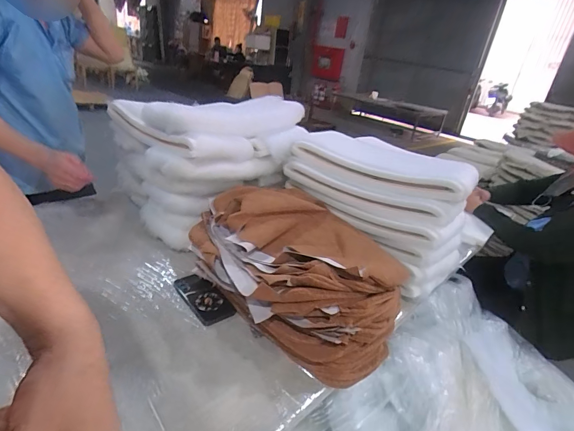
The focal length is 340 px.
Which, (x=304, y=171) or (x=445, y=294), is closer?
(x=304, y=171)

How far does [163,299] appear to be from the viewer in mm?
771

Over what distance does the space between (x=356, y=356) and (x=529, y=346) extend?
2.769 ft

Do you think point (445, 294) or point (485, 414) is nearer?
point (485, 414)

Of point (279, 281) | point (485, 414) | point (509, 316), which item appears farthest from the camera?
point (509, 316)

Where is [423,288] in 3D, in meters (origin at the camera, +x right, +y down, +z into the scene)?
(0.329, 0.175, 0.829)

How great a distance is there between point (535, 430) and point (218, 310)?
0.90 metres

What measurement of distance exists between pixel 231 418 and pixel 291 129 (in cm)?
77.4

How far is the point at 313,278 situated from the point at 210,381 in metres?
0.27

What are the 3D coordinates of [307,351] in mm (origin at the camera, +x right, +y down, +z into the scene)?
(38, 251, 636)

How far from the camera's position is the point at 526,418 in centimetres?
94.6

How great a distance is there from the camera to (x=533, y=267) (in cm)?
126.8

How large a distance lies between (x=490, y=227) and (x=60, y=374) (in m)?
1.35

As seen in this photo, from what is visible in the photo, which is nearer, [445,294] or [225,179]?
[225,179]

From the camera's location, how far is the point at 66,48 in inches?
41.34

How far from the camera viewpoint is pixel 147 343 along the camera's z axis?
0.67 metres

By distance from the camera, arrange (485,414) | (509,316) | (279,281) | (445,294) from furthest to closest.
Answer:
(509,316) → (445,294) → (485,414) → (279,281)

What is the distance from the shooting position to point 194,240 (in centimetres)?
75.5

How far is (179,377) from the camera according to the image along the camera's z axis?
611 mm

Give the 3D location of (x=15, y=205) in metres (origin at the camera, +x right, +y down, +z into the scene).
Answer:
(-0.229, -0.009, 0.291)

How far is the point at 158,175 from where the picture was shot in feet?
2.95

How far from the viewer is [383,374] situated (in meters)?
0.87

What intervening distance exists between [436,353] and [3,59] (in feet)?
4.46
